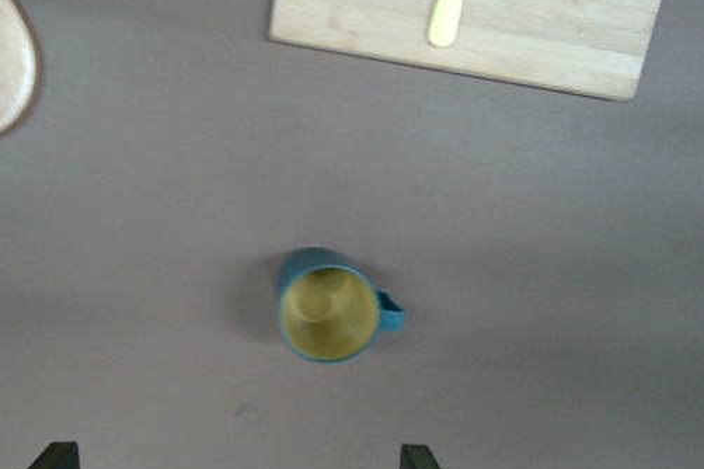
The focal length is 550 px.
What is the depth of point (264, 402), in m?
0.547
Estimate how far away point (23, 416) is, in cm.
54.1
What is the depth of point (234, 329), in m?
0.530
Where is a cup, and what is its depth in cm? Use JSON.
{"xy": [333, 312], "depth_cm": 52.1}
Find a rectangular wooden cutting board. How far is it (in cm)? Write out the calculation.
Pixel: (564, 0)
Edge pixels: (272, 13), (657, 13)
Span in pixels = 657 − 272 = 385 px
True span ≈ 33.4 cm
Depth = focal length × true span ÷ span in pixels = 550 × 33.4 ÷ 385 = 47.7 cm
